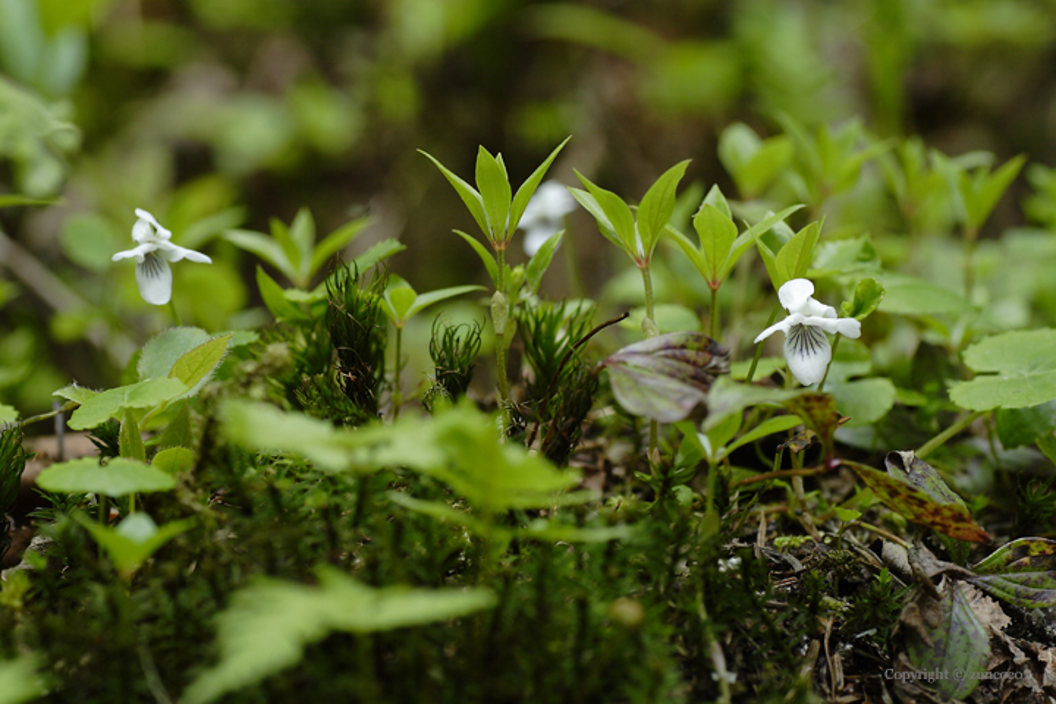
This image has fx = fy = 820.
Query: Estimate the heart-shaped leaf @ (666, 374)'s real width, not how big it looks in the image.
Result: It measures about 0.9 cm.
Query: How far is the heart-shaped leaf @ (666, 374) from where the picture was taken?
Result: About 8.9 cm from the camera.
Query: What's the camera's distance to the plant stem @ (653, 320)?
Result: Close to 10.4 cm.
